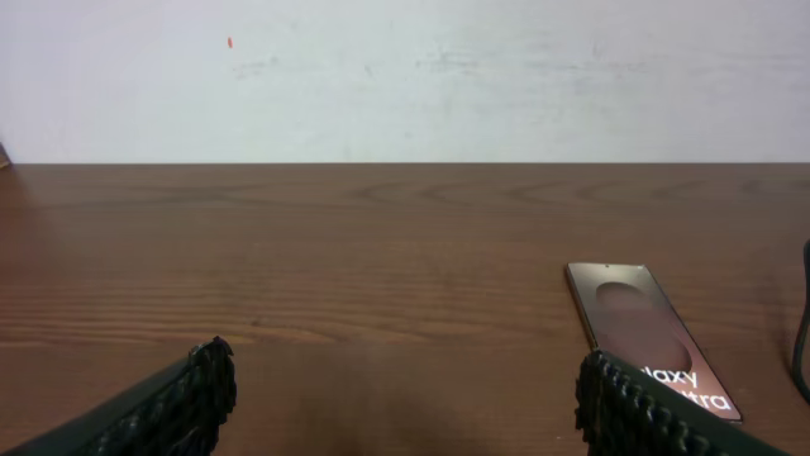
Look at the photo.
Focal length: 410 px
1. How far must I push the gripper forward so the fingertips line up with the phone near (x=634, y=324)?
0.191 meters
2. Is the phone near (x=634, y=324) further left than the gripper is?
no
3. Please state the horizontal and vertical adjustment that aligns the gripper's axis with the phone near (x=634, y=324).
0.183 meters right / 0.142 meters down
